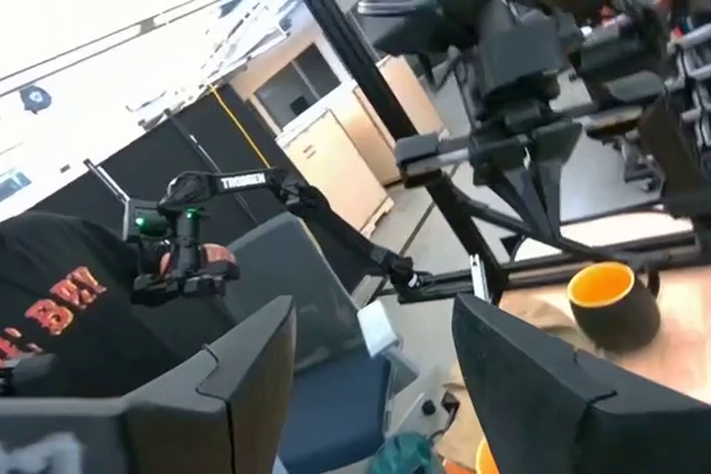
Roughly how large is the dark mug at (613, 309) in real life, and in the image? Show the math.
Physical size ~ 12.9 cm
Opposite edges: (612, 262), (615, 351)
Size in pixels = sqrt((615 - 612)**2 + (351 - 262)**2) = 89 px
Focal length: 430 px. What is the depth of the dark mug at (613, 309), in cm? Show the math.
Depth = focal length * physical size / size in pixels = 430 * 12.9 / 89 = 62.3 cm
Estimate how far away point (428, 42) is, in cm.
31.9
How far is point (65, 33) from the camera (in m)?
2.56
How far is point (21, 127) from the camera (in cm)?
237.3
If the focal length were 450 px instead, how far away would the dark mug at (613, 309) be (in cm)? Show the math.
Depth = focal length * physical size / size in pixels = 450 * 12.9 / 89 = 65.2 cm
